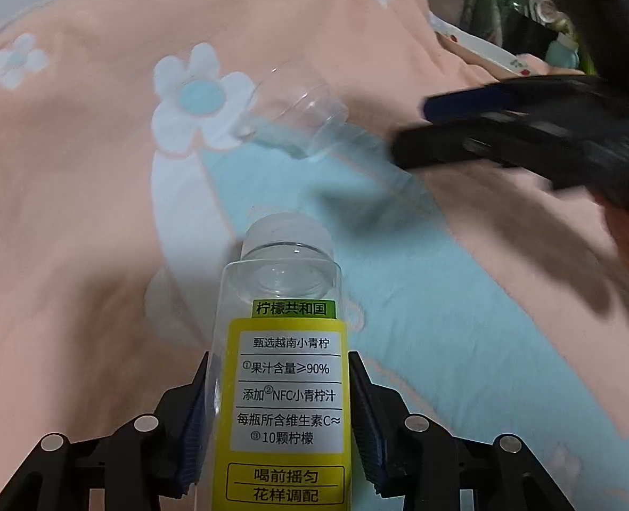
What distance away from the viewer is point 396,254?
0.181 metres

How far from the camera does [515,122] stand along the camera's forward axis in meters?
0.092

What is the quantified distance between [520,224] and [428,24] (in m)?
0.281

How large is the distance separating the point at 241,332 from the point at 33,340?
0.449 ft

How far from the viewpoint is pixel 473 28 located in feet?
1.531

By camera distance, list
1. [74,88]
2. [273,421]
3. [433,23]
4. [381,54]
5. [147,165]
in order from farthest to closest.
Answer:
1. [433,23]
2. [381,54]
3. [147,165]
4. [74,88]
5. [273,421]

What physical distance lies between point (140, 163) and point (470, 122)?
19.3 cm

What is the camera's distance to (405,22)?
300 millimetres

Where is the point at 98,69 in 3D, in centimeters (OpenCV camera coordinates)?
(-12.2, -11.4, 14.0)

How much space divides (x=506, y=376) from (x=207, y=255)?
0.175m

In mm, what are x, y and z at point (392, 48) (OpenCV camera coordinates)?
(90, -226, 301)

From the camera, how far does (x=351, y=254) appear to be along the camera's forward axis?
0.586 ft

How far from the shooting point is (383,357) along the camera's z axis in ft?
0.482

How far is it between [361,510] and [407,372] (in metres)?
0.067

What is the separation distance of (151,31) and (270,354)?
0.215 m

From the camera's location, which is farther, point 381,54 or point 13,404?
point 381,54

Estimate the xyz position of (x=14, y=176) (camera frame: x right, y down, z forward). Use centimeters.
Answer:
(-15.6, -4.6, 11.5)

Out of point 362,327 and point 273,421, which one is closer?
point 273,421

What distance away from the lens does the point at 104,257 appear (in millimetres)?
160

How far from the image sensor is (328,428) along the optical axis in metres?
0.076

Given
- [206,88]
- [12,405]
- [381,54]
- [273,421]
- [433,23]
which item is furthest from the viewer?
[433,23]

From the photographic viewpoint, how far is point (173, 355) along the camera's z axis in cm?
13.8
